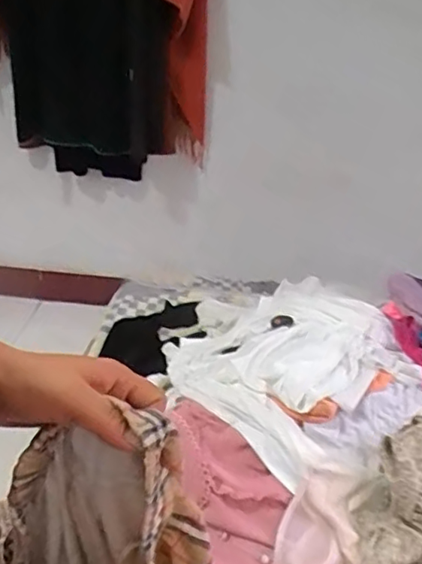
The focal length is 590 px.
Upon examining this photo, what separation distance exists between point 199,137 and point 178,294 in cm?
59.9

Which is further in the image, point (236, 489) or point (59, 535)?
point (236, 489)

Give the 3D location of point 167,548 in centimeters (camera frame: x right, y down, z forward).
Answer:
(-3.1, 19.2, 42.9)

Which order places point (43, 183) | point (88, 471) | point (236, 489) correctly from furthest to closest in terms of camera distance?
point (43, 183) → point (236, 489) → point (88, 471)

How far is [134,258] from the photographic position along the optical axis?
197.5 cm

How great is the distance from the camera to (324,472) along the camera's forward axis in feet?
2.600

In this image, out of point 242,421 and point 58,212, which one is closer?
point 242,421

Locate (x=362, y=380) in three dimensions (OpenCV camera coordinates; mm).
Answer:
(230, 149, 885)

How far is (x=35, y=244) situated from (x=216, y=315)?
3.240ft

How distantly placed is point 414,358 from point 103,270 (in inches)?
46.96

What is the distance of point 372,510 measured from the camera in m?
0.766

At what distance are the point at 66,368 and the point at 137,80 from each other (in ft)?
4.576

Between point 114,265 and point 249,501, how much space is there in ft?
4.280

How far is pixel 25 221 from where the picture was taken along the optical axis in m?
1.953

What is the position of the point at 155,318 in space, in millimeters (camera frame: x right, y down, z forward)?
(-122, 80, 1305)

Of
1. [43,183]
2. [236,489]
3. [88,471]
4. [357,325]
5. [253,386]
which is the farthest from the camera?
[43,183]

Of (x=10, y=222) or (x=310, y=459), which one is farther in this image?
(x=10, y=222)

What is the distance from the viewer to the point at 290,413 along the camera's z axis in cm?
83.8

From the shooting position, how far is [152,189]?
1.881 meters

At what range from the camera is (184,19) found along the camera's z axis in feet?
5.129

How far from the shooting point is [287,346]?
985mm

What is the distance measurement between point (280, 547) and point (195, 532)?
1.167 ft

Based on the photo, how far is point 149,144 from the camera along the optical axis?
168.3 centimetres
